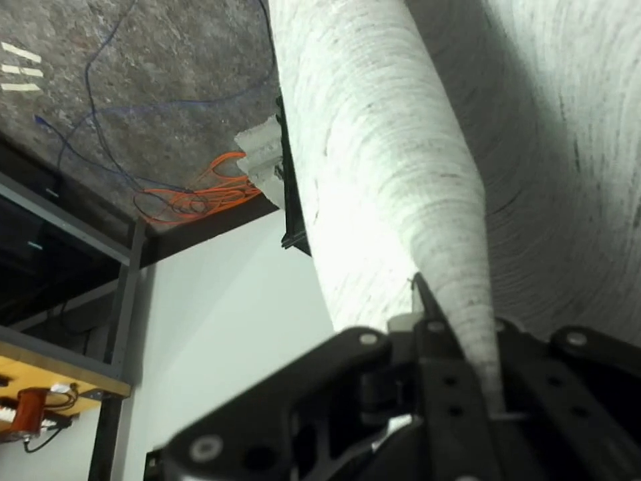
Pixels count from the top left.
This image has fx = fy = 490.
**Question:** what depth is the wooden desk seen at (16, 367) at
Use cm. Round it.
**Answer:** Around 157 centimeters

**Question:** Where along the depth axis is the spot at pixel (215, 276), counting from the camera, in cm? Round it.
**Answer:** Around 199 centimeters

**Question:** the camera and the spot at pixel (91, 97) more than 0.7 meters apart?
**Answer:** Yes

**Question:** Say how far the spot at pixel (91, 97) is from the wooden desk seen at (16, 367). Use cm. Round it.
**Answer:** Around 91 centimeters

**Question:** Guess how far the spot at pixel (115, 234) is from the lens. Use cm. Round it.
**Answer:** Around 218 centimeters

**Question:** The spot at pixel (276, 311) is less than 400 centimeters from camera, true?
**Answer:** Yes

